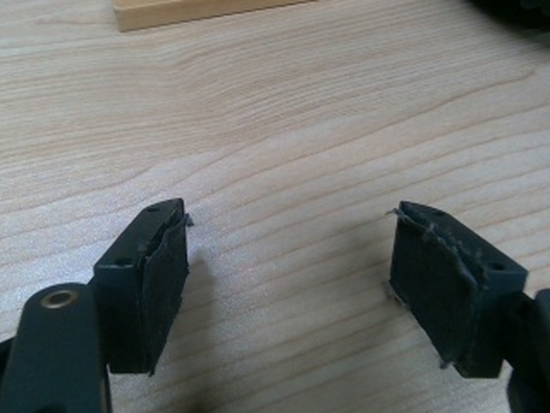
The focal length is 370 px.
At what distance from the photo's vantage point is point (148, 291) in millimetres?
68

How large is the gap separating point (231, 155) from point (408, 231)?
6.6cm

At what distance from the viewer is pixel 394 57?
159mm

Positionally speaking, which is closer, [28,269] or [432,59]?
[28,269]

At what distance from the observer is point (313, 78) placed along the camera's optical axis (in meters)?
0.151

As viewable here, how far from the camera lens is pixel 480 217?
122 millimetres

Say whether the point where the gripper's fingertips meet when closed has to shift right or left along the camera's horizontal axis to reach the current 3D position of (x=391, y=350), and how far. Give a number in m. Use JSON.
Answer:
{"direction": "right", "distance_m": 0.027}

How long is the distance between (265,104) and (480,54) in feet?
0.318

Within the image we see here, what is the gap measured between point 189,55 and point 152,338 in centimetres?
12.2

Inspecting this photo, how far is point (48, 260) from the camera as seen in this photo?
0.348 feet

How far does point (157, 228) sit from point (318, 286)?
51 millimetres

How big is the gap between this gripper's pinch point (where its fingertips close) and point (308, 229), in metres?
0.007

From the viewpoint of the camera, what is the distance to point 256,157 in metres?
0.129

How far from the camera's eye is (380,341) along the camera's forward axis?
10.1cm

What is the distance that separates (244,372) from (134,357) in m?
0.036

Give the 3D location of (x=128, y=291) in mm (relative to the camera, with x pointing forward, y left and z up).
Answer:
(65, 26, -15)

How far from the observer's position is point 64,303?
0.204ft

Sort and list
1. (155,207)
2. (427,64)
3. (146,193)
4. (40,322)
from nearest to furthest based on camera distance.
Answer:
(40,322) < (155,207) < (146,193) < (427,64)

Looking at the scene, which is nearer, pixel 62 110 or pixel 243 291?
pixel 243 291

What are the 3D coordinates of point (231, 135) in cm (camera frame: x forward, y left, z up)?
(13.4, 1.6, 2.6)

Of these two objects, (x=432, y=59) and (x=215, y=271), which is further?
(x=432, y=59)

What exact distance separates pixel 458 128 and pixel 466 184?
2.5 centimetres

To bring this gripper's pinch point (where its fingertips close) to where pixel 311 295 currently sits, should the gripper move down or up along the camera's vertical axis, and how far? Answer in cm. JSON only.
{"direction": "down", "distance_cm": 1.8}

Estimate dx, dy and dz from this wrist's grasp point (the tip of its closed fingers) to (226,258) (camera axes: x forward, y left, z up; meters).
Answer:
(-0.004, 0.018, -0.008)

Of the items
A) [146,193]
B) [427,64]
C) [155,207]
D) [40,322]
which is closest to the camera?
[40,322]

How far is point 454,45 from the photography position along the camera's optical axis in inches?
6.51

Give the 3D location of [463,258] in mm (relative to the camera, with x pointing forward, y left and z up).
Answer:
(73, -36, -10)
